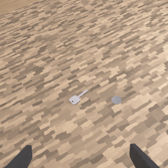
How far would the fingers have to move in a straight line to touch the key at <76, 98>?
10 inches

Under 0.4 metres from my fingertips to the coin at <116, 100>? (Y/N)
Y

